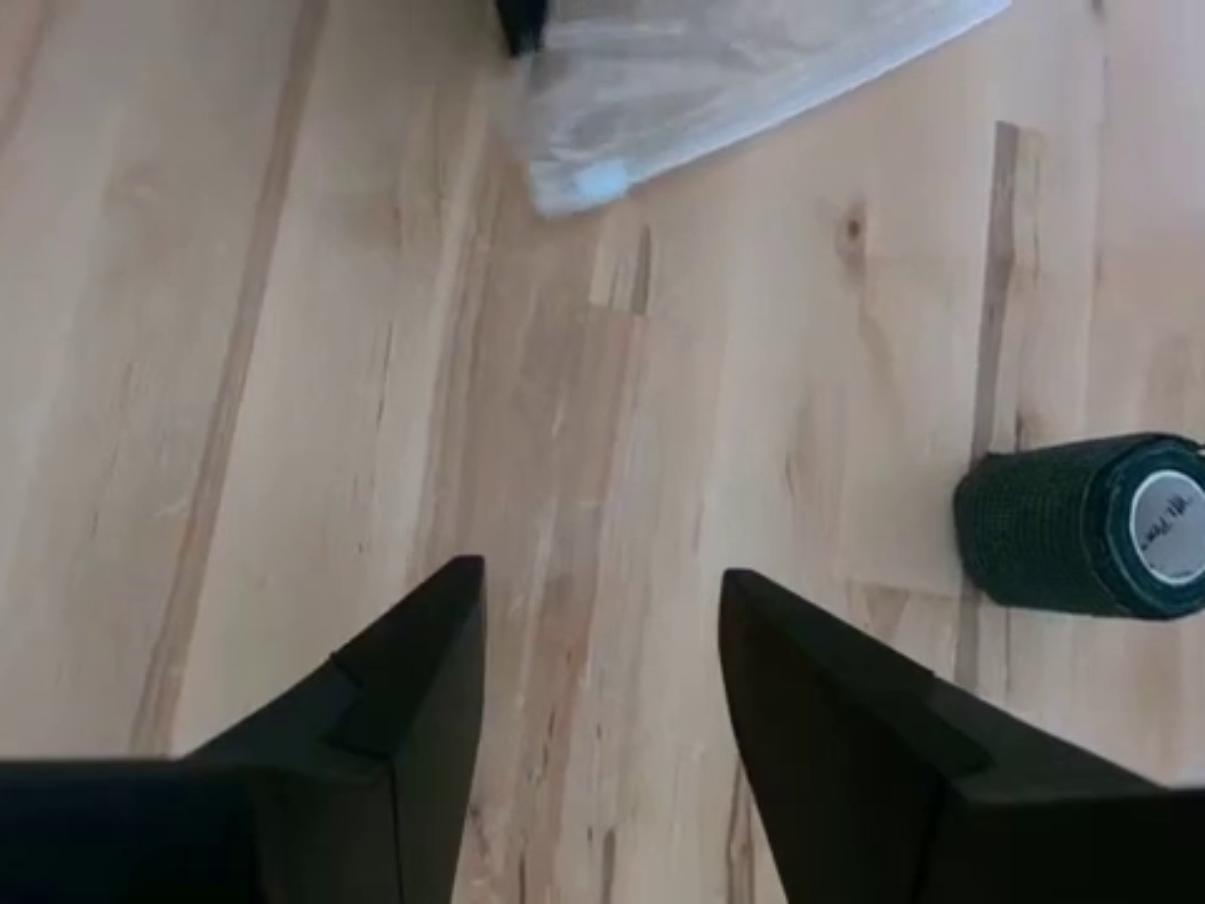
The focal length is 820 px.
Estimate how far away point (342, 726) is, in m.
0.062
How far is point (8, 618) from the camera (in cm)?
19.3
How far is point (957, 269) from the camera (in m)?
0.268
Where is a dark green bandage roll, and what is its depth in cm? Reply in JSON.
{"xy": [1098, 526], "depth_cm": 21.0}
